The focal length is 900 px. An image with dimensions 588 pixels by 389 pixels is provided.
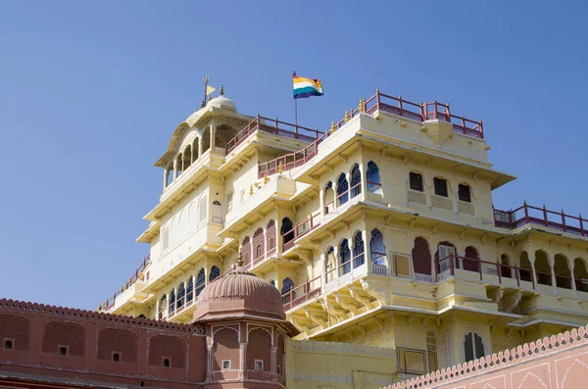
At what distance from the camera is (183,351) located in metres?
25.9

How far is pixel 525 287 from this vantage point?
33312 mm

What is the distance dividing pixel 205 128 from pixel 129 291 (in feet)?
34.7

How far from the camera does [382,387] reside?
27.1m

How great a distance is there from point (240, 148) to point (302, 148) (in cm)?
280

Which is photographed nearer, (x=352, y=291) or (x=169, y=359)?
(x=169, y=359)

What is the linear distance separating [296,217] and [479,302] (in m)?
9.03

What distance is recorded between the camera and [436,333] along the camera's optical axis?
31.2 m

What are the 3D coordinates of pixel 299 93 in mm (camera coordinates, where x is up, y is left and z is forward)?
(4383, -234, 38938)

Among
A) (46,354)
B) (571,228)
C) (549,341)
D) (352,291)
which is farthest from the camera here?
(571,228)

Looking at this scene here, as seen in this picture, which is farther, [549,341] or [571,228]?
[571,228]

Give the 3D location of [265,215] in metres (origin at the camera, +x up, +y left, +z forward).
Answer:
(-0.85, 1.19, 37.06)

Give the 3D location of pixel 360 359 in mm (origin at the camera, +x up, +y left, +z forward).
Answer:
(-5318, -2137, 28969)

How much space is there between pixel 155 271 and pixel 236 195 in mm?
7946

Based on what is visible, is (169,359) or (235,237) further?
(235,237)

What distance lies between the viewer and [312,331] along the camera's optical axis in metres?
33.7

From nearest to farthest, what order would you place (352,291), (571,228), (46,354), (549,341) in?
1. (549,341)
2. (46,354)
3. (352,291)
4. (571,228)

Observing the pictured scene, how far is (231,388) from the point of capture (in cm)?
2528

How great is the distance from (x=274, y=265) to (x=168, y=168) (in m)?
13.3

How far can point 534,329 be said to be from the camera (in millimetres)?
33312

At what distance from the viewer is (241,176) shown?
40.4 metres

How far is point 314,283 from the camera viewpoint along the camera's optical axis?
34.1 metres

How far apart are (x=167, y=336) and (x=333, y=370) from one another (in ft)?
18.7
